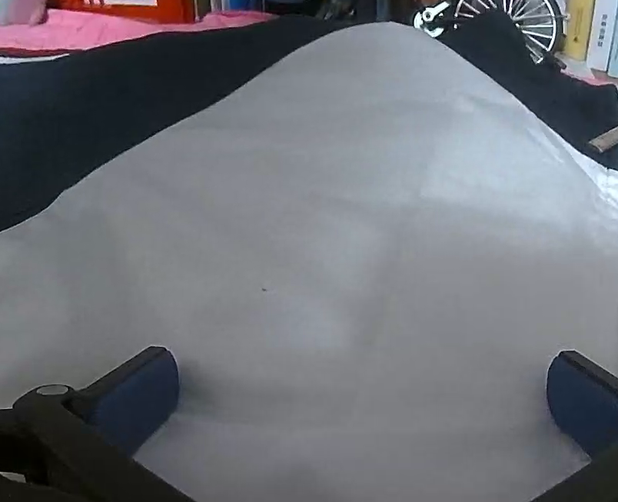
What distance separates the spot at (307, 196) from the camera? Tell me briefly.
Around 0.18 m.
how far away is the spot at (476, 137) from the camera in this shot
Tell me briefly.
Around 0.21 m.
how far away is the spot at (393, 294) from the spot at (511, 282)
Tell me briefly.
Straight line: 0.04 m.
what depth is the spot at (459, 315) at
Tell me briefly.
0.16 m from the camera.
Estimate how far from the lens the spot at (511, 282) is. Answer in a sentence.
It's 0.16 m away.
